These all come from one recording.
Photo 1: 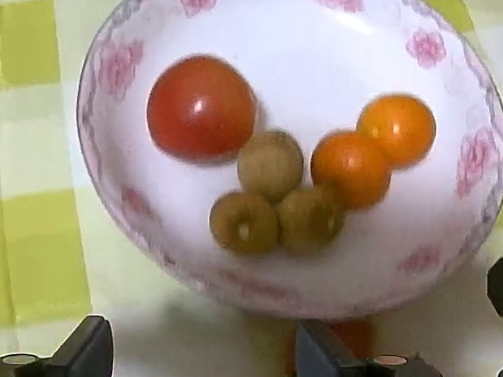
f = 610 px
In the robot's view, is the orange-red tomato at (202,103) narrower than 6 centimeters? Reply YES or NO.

YES

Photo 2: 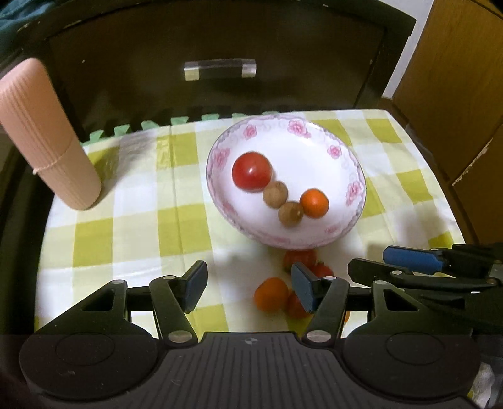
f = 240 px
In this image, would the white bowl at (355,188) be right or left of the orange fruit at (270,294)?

right

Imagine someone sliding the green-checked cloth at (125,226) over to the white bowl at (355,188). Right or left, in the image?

right

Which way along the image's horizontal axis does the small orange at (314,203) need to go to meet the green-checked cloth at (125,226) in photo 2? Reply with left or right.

left

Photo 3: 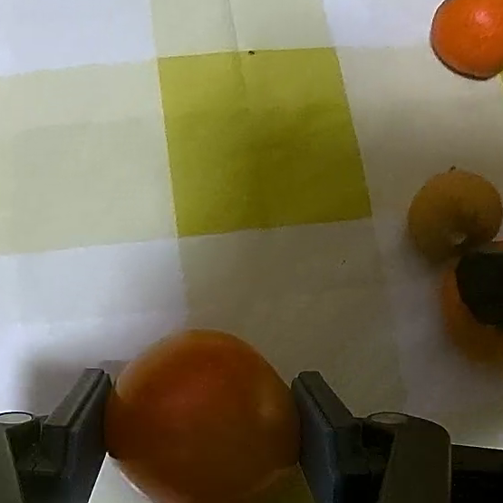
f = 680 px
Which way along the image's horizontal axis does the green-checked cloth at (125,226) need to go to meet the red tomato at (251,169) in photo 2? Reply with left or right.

right

